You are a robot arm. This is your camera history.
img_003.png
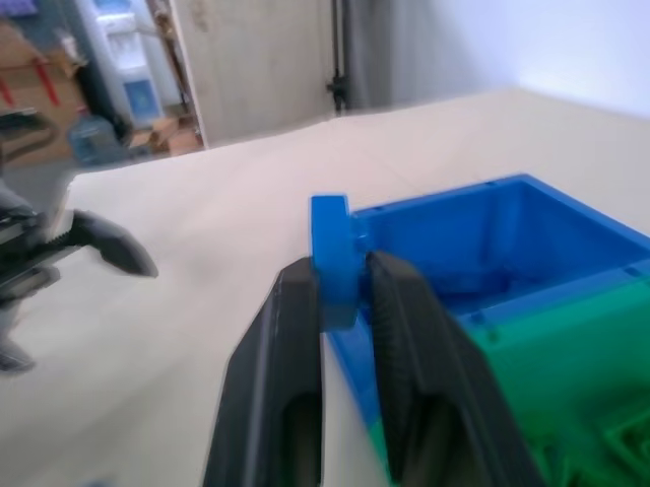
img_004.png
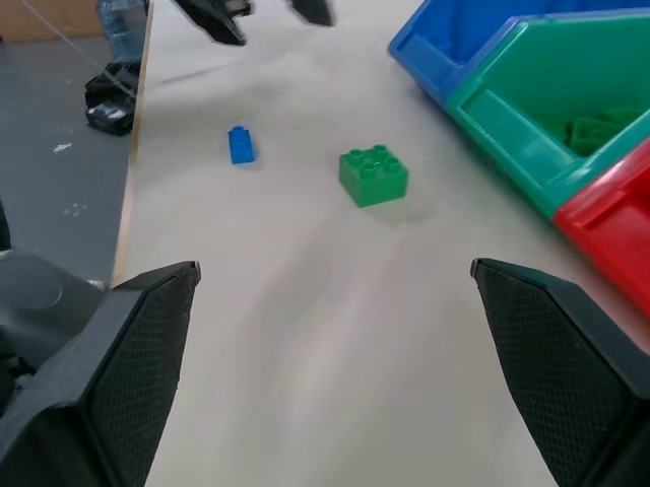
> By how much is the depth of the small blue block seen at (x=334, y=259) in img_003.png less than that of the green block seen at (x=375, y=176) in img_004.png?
14.0 centimetres
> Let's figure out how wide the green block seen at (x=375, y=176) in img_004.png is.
~4.1 centimetres
